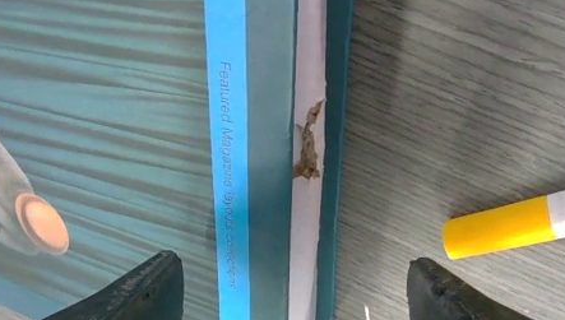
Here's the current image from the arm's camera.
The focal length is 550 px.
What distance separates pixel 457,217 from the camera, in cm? 16 centimetres.
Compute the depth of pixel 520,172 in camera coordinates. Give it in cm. 15 centimetres.
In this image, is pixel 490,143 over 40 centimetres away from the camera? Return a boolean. False
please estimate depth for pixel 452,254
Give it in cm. 16 centimetres.
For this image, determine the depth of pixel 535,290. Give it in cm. 16 centimetres.
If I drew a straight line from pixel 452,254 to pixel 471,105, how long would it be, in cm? 4 centimetres.
